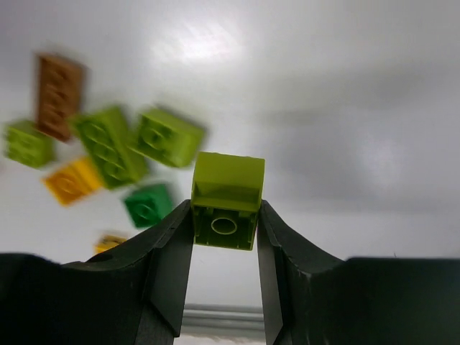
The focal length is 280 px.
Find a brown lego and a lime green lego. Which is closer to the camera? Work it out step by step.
Brown lego: pixel (61, 75), depth ≈ 20.8 cm
Lime green lego: pixel (227, 186), depth ≈ 12.4 cm
Depths: 12.4 < 20.8
Closer: lime green lego
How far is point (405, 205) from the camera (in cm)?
21.5
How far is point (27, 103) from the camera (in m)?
0.234
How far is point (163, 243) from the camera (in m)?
0.088
